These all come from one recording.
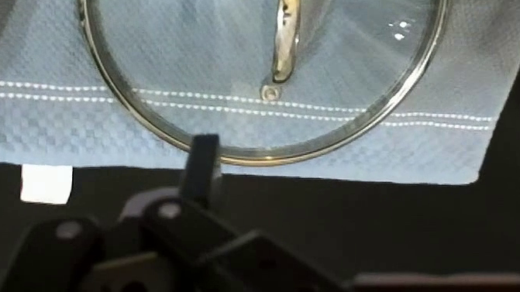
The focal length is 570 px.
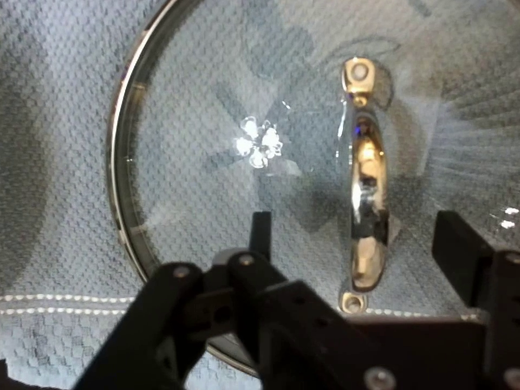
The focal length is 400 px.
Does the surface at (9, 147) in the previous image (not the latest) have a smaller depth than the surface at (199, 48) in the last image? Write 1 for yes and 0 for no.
0
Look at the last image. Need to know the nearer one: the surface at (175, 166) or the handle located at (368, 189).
the handle located at (368, 189)
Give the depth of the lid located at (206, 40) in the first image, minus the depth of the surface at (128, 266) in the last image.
0.160 m
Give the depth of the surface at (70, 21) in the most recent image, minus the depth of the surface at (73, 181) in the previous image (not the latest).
-0.233 m
